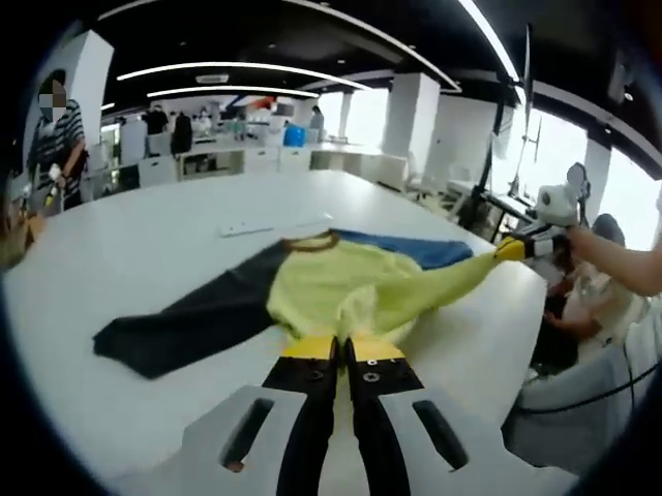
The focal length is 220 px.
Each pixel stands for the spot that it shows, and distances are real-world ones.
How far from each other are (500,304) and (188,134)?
249.8 cm

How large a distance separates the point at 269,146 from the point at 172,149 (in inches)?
42.33

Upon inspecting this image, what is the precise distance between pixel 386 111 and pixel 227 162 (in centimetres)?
379.7

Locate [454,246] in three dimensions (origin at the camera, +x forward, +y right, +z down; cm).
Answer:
(54.4, 31.3, 0.9)

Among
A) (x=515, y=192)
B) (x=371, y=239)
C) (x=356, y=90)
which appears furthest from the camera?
(x=356, y=90)

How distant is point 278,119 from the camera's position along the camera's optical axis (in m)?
2.194

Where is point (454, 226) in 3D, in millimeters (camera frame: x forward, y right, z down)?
(713, 411, -59)

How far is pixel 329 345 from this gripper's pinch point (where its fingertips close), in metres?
0.026

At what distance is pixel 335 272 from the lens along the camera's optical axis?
0.382 metres

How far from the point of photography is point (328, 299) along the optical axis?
321mm

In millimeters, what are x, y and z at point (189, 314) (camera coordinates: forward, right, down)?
(236, -204, 97)

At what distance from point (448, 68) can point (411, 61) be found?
29.72 inches

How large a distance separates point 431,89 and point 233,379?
504.1 cm

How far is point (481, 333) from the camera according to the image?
0.285 meters

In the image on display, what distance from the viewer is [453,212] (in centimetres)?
208.4

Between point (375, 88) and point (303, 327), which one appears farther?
point (375, 88)

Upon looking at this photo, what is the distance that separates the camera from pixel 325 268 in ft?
1.277

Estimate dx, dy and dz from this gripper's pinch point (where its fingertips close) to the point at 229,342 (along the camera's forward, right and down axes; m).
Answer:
(0.099, -0.133, 0.071)

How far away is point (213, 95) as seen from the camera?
4.230 metres

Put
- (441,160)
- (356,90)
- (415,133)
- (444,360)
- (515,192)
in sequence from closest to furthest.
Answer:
(444,360)
(515,192)
(415,133)
(441,160)
(356,90)

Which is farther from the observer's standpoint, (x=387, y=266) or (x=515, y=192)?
(x=515, y=192)

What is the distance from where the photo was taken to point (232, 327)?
24.3 cm

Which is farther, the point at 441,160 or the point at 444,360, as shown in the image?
the point at 441,160

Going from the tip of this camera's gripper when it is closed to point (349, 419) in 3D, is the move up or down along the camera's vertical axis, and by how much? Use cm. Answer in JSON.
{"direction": "down", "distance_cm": 12.6}

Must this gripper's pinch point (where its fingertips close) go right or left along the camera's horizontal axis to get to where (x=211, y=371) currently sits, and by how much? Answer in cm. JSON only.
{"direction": "left", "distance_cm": 14.1}

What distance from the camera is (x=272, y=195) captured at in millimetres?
706

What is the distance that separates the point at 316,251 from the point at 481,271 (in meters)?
0.299
